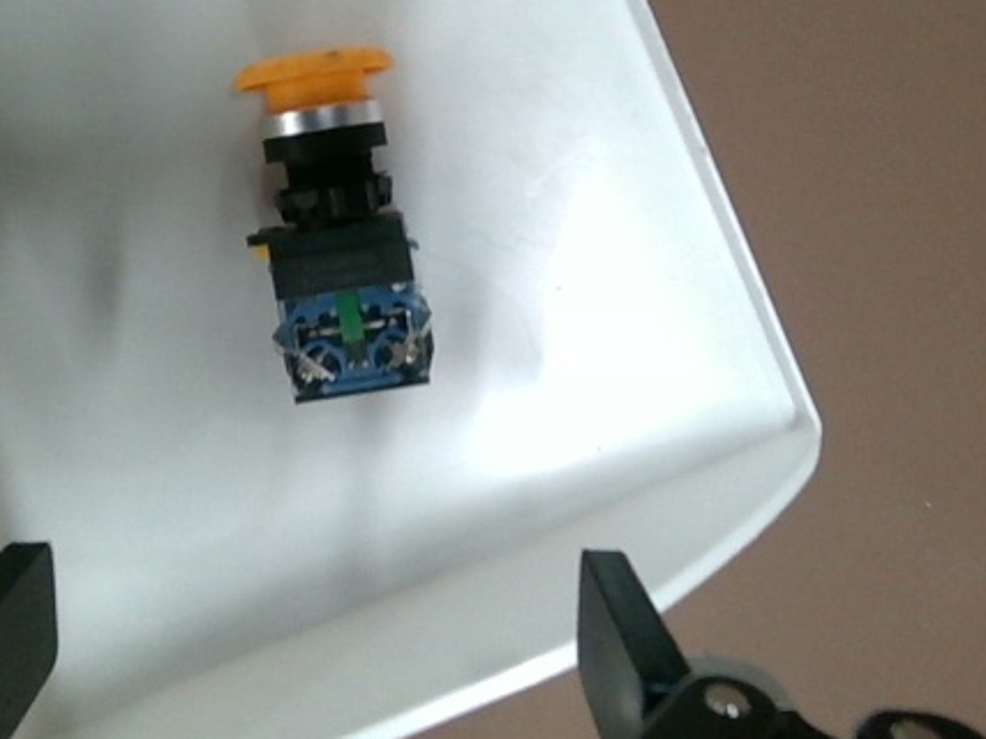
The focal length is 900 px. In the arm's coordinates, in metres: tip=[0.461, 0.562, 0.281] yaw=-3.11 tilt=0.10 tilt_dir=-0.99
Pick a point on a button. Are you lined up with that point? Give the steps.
Button: at (329, 255)
Spot straight below the gripper: (358, 452)
Error right in the image ~ -0.004 m
Error up in the image ~ 0.056 m
Image right, in the arm's axes = (cos(yaw), sin(yaw)) = (cos(-3.11), sin(-3.11)) = (-1.000, -0.032)
Image up, in the arm's axes = (-sin(yaw), cos(yaw)) = (0.032, -1.000)
Move = error right * image right + error up * image up = -0.004 * (-1.000, -0.032) + 0.056 * (0.032, -1.000) = (0.006, -0.056) m
Goal = tip + move = (0.461, 0.562) + (0.006, -0.056) = (0.467, 0.506) m
Distance to move = sqrt(0.006**2 + (-0.056)**2) = 0.056 m
Lined up (within 0.02 m)? 0.056 >= 0.02, so no
